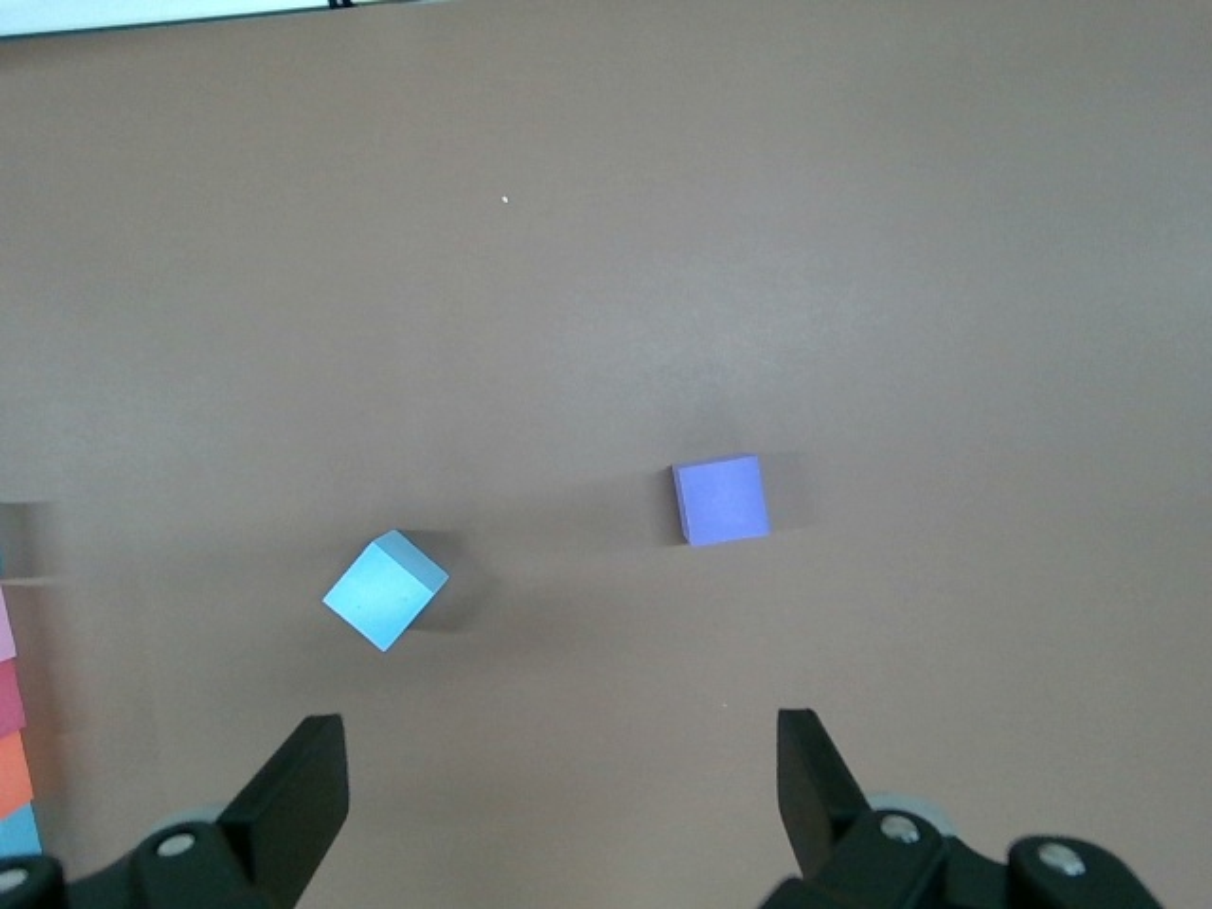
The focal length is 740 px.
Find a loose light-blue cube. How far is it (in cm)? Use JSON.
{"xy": [383, 589], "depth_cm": 54.4}
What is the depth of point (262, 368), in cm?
59.4
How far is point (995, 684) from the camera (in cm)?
61.4
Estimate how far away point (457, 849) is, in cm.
61.8
